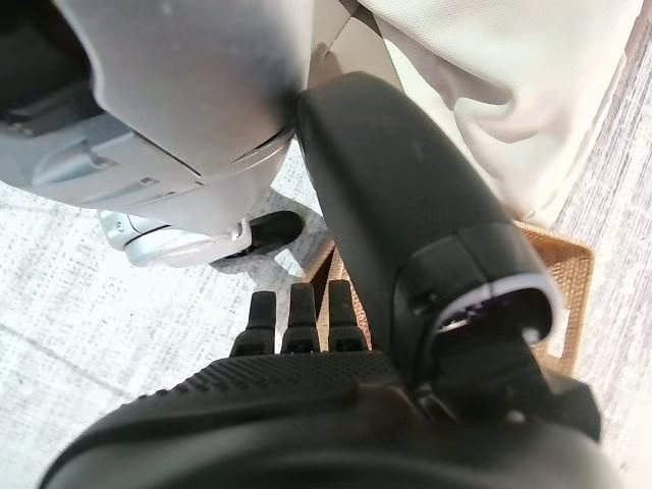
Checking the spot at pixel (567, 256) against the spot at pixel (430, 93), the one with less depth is the spot at pixel (430, 93).
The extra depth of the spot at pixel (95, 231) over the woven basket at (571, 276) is 7.6 inches.
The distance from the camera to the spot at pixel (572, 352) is 24.5 inches.
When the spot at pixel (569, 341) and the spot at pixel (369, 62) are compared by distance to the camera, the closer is the spot at pixel (369, 62).
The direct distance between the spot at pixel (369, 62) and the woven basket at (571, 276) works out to 21.2 inches.
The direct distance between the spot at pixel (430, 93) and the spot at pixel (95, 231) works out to 30.9 inches.
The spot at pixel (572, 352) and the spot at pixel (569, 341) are 0.8 inches apart.
